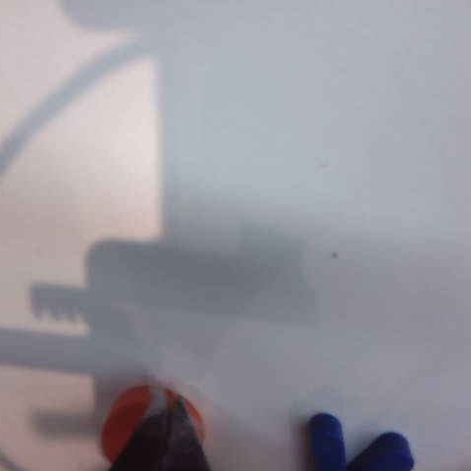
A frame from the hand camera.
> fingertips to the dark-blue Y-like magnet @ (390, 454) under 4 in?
yep
